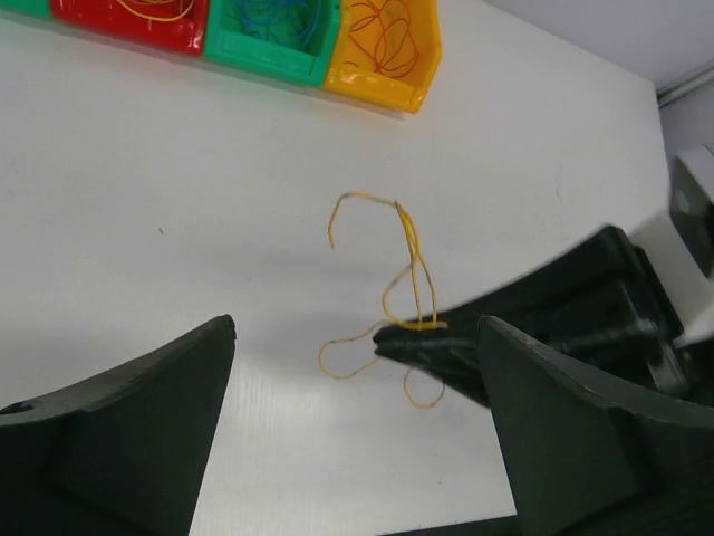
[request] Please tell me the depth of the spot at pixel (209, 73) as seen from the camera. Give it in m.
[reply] 0.440 meters.
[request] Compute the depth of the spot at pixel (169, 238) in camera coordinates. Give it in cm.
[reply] 39.3 centimeters.
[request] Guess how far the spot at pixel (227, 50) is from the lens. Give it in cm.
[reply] 41.3 centimeters.
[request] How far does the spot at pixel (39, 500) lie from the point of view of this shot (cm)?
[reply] 6.2 centimeters.
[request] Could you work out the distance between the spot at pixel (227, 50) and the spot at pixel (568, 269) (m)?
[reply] 0.371 meters.
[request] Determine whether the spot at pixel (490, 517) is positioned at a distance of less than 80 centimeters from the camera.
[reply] Yes.
